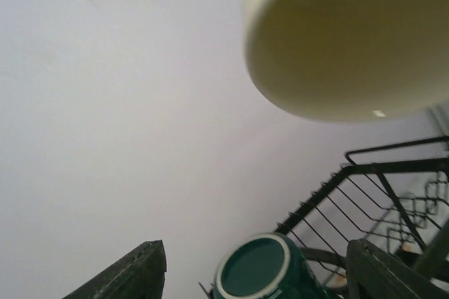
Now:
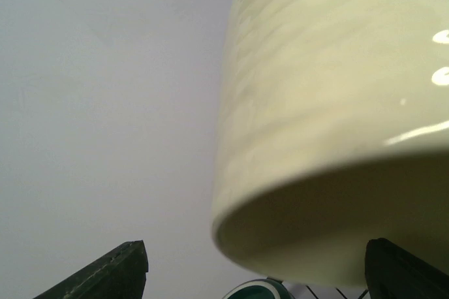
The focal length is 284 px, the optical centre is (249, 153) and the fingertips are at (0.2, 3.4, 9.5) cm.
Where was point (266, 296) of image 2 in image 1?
[275, 248]
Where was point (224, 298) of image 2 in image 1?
[231, 252]
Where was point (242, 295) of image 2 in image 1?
[250, 247]
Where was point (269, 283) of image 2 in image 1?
[278, 235]
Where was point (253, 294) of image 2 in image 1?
[262, 245]
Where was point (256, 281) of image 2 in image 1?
[264, 234]
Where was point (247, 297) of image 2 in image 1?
[255, 249]
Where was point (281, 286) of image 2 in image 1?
[290, 238]
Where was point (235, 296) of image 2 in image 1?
[243, 249]
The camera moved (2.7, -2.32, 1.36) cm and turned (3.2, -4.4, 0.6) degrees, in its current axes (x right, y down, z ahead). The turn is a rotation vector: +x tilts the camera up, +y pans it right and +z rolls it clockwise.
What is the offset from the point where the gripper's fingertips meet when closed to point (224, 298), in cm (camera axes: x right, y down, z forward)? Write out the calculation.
Match in image 1: (231, 252)
Lens distortion: small
With the camera's turn undone = (231, 252) rotated by (-3.2, 4.4, -0.6) degrees = (254, 270)
Parallax in x = 254 - 224 = 30 px
Pixels from centre = 254 - 249 = 5 px
Depth = (focal length × move right - pixels from centre × move ahead) / parallax = (284 × 2.7 - 5 × 1.36) / 30 = (766.8 - 6.8) / 30 = 760 / 30 = 25.3 cm
Right of the camera = (x - centre x) × depth / focal length = (224 - 249) × 25.3 / 284 = -2.2 cm
Down from the camera = (y - centre y) × depth / focal length = (298 - 153) × 25.3 / 284 = 12.9 cm
Offset = (right, down, depth) - fingertips = (-2.2, 12.9, 25.3) - (0.2, 3.4, 9.5) = (-2.4, 9.5, 15.8) cm
Is that point where the fingertips would close? no
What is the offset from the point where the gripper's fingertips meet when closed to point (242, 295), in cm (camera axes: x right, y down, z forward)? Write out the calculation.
Match in image 1: (250, 247)
Lens distortion: small
With the camera's turn undone = (250, 247) rotated by (-3.2, 4.4, -0.6) degrees = (273, 265)
Parallax in x = 273 - 242 = 31 px
Pixels from centre = 273 - 249 = 24 px
Depth = (focal length × move right - pixels from centre × move ahead) / parallax = (284 × 2.7 - 24 × 1.36) / 31 = (766.8 - 32.64) / 31 = 734.16 / 31 = 23.7 cm
Right of the camera = (x - centre x) × depth / focal length = (242 - 249) × 23.7 / 284 = -0.6 cm
Down from the camera = (y - centre y) × depth / focal length = (295 - 153) × 23.7 / 284 = 11.8 cm
Offset = (right, down, depth) - fingertips = (-0.6, 11.8, 23.7) - (0.2, 3.4, 9.5) = (-0.8, 8.4, 14.2) cm
Is that point where the fingertips would close? no
